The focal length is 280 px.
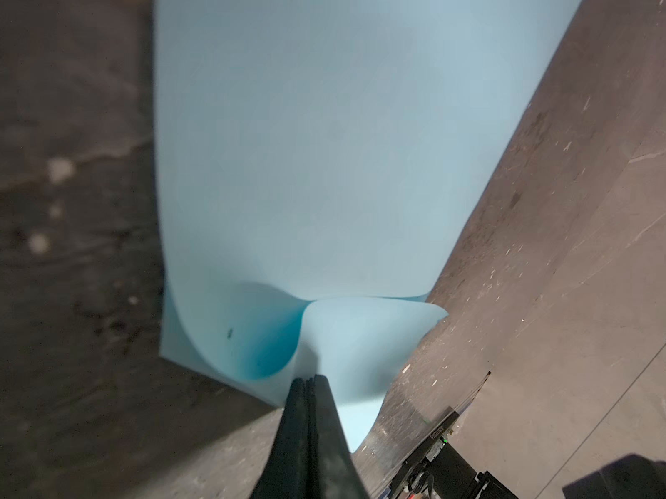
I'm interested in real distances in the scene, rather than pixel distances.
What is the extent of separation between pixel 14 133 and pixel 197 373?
5.2cm

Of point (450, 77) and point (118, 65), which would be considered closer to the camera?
point (118, 65)

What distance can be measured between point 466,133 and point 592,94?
14.2cm

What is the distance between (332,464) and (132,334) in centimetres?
4.9

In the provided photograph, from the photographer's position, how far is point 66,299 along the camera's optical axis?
0.124 feet

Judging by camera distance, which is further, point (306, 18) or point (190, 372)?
point (190, 372)

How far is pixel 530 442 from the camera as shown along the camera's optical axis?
0.675 meters

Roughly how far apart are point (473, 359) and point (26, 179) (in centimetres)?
43.2

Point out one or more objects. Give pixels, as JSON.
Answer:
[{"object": "sheet", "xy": [300, 151]}]

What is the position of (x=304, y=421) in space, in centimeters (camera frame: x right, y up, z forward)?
(-0.8, -4.3, 7.6)

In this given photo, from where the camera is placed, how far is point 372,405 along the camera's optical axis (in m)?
0.155

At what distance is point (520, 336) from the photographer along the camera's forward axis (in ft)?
2.267

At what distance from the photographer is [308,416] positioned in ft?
0.257

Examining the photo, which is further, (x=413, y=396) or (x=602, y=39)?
(x=413, y=396)

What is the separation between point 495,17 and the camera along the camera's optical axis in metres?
0.065

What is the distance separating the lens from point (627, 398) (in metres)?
0.583

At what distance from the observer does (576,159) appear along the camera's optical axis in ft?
0.763

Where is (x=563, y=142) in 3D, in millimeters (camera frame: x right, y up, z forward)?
(134, 59, 173)
